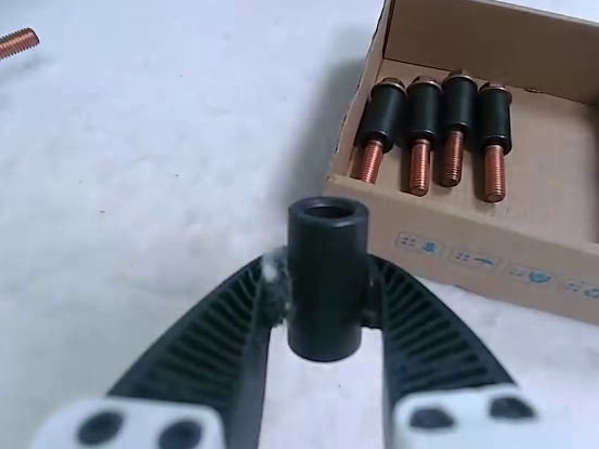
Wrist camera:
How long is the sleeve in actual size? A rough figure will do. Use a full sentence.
Judging from the image, the sleeve is about 4 centimetres long.
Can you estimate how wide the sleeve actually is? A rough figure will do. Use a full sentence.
The sleeve is approximately 2 centimetres in width.
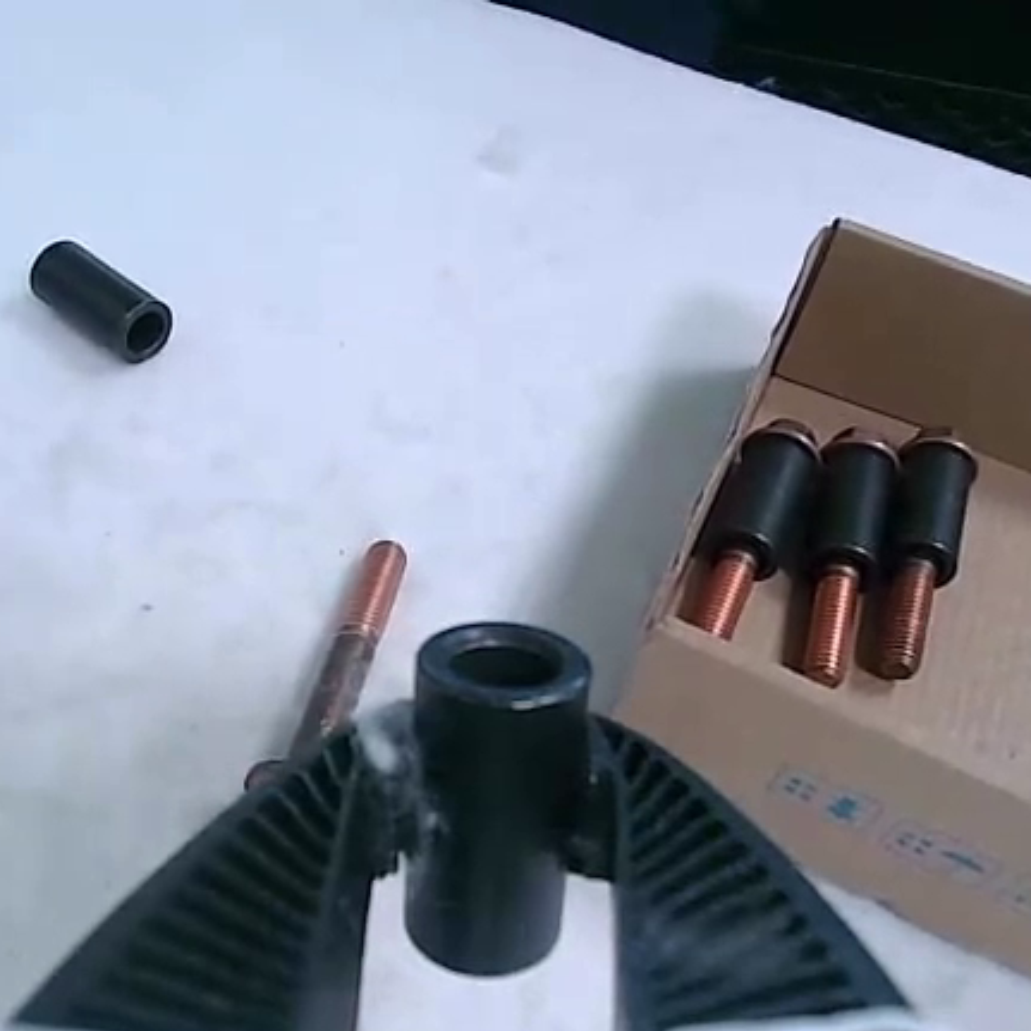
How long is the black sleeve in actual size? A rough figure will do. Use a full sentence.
Judging from the image, the black sleeve is about 4 centimetres long.
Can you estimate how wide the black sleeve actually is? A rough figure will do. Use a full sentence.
The black sleeve is approximately 2 centimetres in width.
